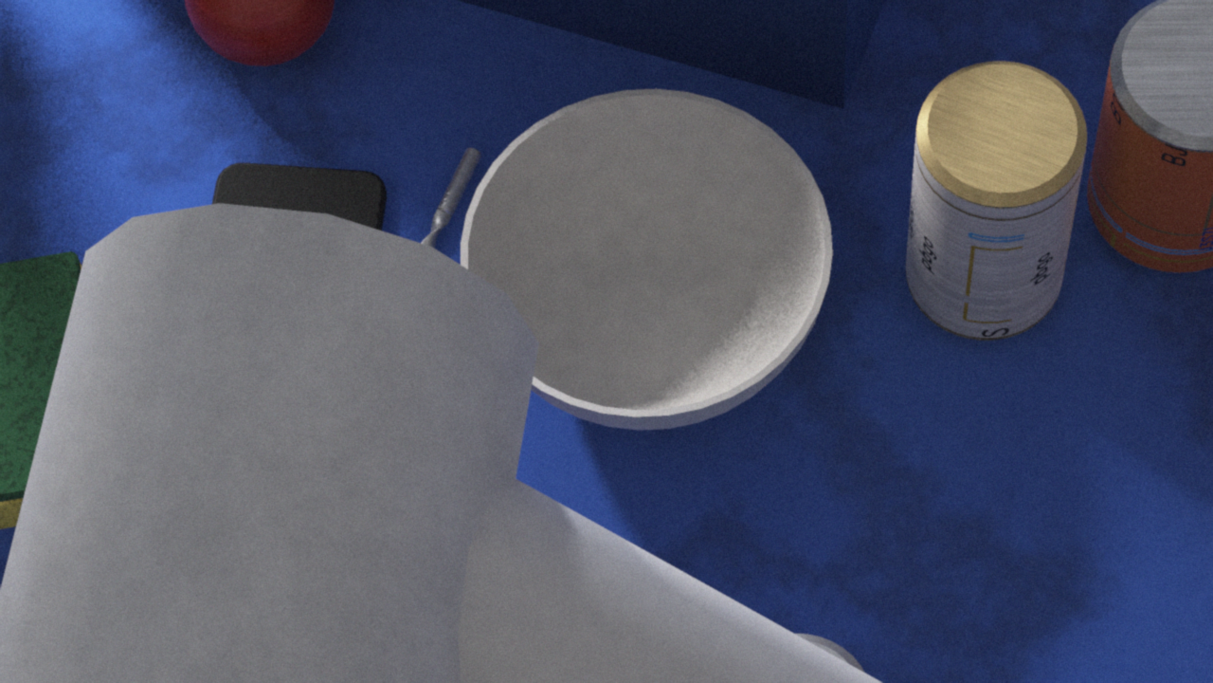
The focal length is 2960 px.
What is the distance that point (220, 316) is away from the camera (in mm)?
623

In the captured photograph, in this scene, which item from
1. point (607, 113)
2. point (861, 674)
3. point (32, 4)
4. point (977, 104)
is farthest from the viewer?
point (32, 4)

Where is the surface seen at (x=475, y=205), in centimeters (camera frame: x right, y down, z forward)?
(-5.4, -5.6, 121.6)

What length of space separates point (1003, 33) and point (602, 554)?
0.708m

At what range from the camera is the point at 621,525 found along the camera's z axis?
1.217 m

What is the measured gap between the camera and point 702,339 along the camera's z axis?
1.248 m

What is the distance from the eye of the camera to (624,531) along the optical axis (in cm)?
121.5

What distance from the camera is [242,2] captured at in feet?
4.188

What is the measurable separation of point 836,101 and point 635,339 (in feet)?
0.473

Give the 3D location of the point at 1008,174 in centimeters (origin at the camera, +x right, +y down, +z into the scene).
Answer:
(15.5, -6.4, 114.1)

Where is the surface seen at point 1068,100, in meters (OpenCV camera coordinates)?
(0.180, -0.094, 1.155)

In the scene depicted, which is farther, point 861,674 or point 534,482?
point 534,482

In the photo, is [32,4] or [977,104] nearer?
[977,104]

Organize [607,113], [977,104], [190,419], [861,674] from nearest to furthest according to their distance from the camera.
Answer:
[190,419], [861,674], [977,104], [607,113]

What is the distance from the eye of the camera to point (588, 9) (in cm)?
130.2

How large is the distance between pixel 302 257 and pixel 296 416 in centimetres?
3.7

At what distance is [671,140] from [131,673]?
2.279ft

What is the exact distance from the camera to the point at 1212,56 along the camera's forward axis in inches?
46.22

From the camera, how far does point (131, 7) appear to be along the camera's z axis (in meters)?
1.344

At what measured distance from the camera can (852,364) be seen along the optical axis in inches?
48.97

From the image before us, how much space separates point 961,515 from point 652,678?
586 mm

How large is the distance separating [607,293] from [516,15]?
149 millimetres
